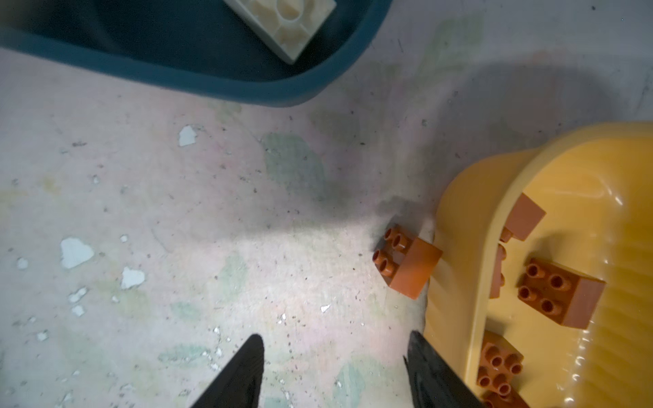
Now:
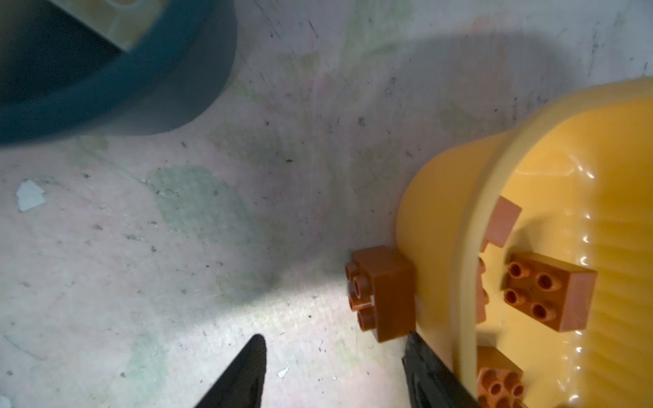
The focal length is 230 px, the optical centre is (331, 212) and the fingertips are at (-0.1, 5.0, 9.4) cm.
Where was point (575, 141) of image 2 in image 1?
[607, 169]
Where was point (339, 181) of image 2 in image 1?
[397, 167]
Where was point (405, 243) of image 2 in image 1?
[441, 227]
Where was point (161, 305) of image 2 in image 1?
[251, 233]
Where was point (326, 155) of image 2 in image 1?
[391, 144]
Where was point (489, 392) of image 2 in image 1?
[490, 364]
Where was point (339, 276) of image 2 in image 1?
[382, 243]
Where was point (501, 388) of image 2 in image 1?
[501, 363]
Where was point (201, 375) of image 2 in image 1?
[267, 293]
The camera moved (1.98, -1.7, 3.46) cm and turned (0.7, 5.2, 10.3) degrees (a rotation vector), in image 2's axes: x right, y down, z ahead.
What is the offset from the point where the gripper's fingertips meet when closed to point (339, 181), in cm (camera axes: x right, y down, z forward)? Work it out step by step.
In image 1: (397, 167)
Lens distortion: small
Corrected for the turn = (397, 167) rotated by (-0.7, -5.2, -10.3) degrees = (366, 162)
Disparity in x = 366 - 339 = 27 px
Pixels from centre = 366 - 331 = 35 px
Depth = (focal length × move right - pixels from centre × move ahead) / disparity = (230 × 1.98 - 35 × 3.46) / 27 = (455.4 - 121.1) / 27 = 334.3 / 27 = 12.4 cm
Right of the camera = (x - centre x) × depth / focal length = (339 - 331) × 12.4 / 230 = 0.4 cm
Down from the camera = (y - centre y) × depth / focal length = (181 - 212) × 12.4 / 230 = -1.7 cm
Offset = (right, down, depth) - fingertips = (0.4, -1.7, 12.4) - (-0.1, 5.0, 9.4) = (0.5, -6.7, 3.0) cm
Is that point where the fingertips would close? no
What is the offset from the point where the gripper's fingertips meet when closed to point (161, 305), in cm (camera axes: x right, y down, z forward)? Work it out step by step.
In image 1: (251, 233)
Lens distortion: small
Corrected for the turn = (251, 233) rotated by (-0.7, -5.2, -10.3) degrees = (232, 253)
Disparity in x = 232 - 161 = 71 px
Pixels from centre = 232 - 331 = -99 px
Depth = (focal length × move right - pixels from centre × move ahead) / disparity = (230 × 1.98 - (-99) × 3.46) / 71 = (455.4 - (-342.54)) / 71 = 797.94 / 71 = 11.2 cm
Right of the camera ≈ -8.3 cm
Down from the camera ≈ 4.2 cm
Offset = (right, down, depth) - fingertips = (-8.3, 4.2, 11.2) - (-0.1, 5.0, 9.4) = (-8.2, -0.8, 1.8) cm
Is that point where the fingertips would close? no
